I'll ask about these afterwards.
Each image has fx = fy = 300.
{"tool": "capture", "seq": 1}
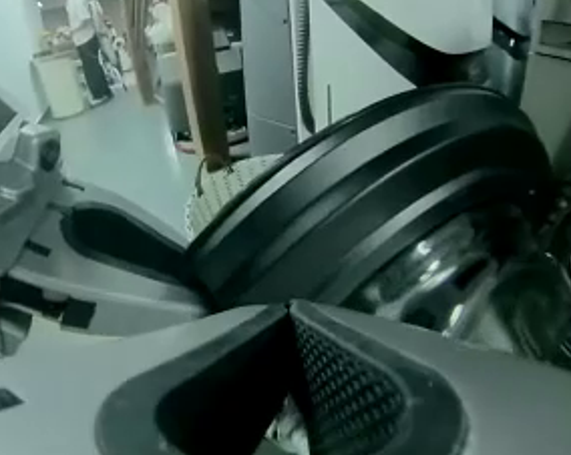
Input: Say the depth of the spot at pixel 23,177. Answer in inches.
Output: 4.6 in
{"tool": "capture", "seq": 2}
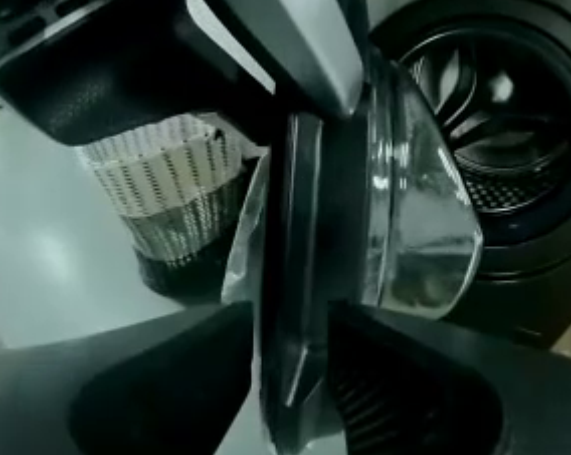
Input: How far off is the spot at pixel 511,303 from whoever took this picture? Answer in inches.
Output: 18.0 in
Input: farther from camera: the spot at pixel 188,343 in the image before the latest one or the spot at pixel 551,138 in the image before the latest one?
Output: the spot at pixel 551,138 in the image before the latest one
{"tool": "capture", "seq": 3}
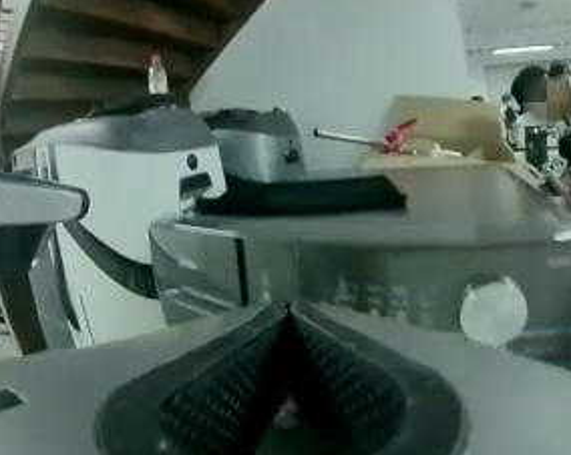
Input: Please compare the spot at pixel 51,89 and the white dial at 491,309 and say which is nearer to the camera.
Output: the white dial at 491,309
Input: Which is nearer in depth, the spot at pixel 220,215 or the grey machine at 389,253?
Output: the grey machine at 389,253
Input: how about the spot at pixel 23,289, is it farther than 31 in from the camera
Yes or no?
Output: yes
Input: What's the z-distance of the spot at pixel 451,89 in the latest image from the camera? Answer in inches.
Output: 57.1 in
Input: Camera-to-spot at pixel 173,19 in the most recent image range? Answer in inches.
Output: 54.5 in
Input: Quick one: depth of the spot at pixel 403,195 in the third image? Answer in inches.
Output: 17.8 in
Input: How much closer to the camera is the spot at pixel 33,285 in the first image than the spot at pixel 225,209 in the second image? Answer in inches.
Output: 26.2 in
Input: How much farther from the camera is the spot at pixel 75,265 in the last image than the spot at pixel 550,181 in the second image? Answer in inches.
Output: 15.2 in
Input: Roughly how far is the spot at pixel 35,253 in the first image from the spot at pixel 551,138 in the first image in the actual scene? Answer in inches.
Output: 20.1 in
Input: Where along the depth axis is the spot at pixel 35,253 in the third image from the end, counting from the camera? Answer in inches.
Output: 4.5 in
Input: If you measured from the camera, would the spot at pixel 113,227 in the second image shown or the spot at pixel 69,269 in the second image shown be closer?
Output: the spot at pixel 69,269 in the second image shown
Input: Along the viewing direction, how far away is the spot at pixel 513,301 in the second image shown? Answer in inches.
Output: 17.9 in
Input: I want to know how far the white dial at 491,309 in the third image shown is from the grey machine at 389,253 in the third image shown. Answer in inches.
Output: 4.6 in
